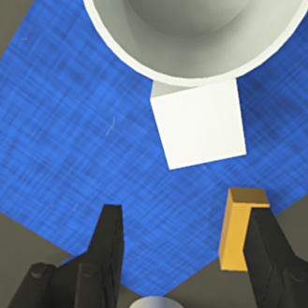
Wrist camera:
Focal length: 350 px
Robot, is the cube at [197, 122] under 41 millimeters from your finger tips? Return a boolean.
False
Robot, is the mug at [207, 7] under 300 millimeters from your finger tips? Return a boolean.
True
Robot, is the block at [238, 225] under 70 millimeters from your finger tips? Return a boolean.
False
